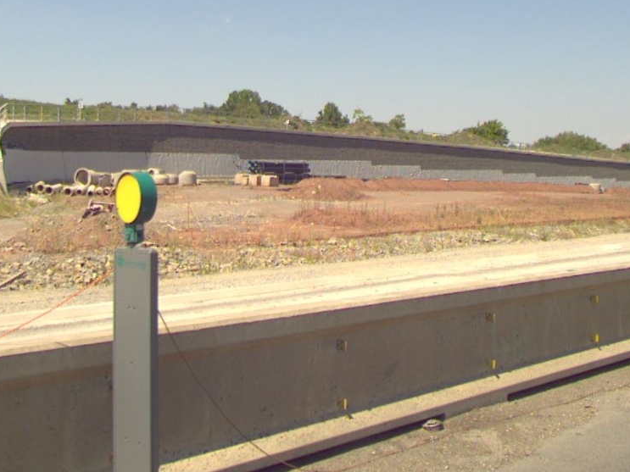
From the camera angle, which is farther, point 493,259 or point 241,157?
point 241,157

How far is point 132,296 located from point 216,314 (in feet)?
6.75

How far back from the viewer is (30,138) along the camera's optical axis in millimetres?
54414

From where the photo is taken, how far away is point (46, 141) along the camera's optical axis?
2224 inches

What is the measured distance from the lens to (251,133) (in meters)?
77.6

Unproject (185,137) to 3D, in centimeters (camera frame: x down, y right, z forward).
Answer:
(-811, -1122, 7130)

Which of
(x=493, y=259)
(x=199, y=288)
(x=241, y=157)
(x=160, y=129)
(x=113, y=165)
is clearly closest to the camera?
(x=199, y=288)

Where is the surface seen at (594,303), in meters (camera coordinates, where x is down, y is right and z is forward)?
(0.51, 2.22, 6.98)

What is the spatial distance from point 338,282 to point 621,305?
6177 mm

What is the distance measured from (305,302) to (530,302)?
4.47 metres

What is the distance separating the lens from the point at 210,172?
240 feet

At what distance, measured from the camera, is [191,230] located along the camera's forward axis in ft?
95.8

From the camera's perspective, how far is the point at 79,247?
1854cm

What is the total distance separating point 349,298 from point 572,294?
4.55m

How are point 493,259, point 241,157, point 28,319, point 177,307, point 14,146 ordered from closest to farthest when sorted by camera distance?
point 28,319, point 177,307, point 493,259, point 14,146, point 241,157

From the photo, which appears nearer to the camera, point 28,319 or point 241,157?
point 28,319

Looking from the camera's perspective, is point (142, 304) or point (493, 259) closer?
point (142, 304)

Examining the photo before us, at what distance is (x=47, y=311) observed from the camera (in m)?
9.52

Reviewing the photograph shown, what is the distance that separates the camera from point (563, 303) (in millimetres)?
6640

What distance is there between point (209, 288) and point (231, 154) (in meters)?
64.5

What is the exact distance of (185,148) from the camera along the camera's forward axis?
7116cm

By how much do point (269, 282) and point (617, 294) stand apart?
6008mm

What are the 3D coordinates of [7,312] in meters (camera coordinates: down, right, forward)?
(0.81, -3.41, 9.15)
